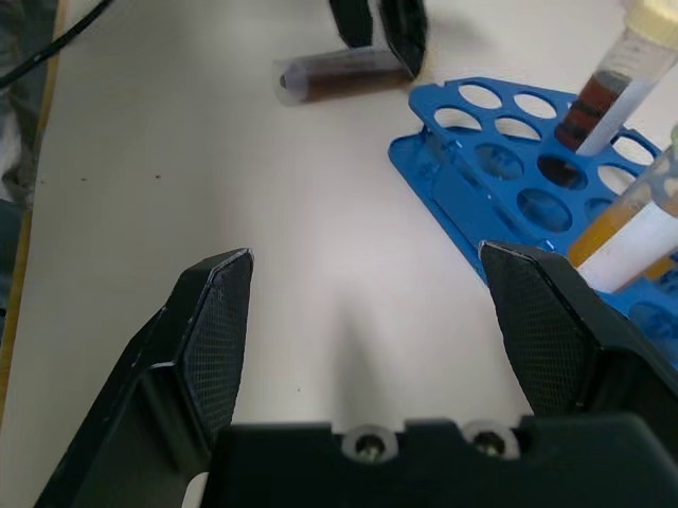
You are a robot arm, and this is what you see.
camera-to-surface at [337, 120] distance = 11 inches
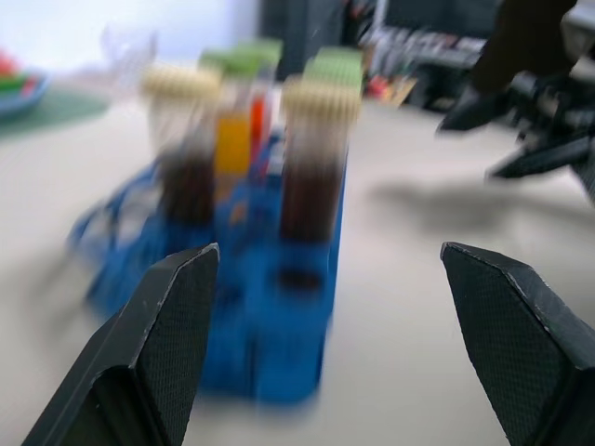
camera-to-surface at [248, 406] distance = 6 inches
